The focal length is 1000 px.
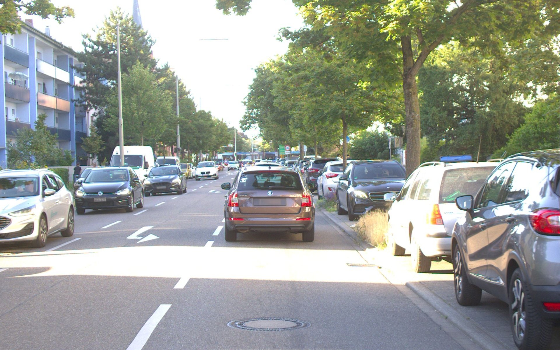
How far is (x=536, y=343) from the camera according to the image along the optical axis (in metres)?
7.50

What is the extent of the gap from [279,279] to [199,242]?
6.44 meters

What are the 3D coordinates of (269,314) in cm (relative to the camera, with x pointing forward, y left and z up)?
(1015, 9, -144)

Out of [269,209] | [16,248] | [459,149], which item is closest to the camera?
[269,209]

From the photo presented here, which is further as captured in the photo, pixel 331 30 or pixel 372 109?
pixel 372 109

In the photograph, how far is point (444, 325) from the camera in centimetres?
946

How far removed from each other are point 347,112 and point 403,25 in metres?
14.9

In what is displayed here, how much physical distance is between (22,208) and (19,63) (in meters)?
60.1

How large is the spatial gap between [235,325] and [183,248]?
28.8ft

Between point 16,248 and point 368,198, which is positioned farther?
point 368,198

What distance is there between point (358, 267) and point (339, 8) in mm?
5717

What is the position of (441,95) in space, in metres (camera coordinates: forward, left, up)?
(41.52, -6.79, 3.15)

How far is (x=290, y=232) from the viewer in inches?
711

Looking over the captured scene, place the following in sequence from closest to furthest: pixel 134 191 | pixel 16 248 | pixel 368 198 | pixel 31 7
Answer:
pixel 16 248
pixel 368 198
pixel 31 7
pixel 134 191

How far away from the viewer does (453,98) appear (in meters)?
41.2

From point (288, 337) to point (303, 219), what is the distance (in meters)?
9.16

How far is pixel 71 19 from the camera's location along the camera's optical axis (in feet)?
87.9

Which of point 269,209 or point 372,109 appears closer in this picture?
point 269,209

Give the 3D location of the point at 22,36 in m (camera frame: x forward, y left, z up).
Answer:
(25.66, 6.57, 3.44)

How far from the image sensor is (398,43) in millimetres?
18463

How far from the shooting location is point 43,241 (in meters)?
18.9

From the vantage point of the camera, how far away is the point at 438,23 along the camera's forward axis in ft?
61.5

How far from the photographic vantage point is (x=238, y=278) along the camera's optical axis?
1331cm
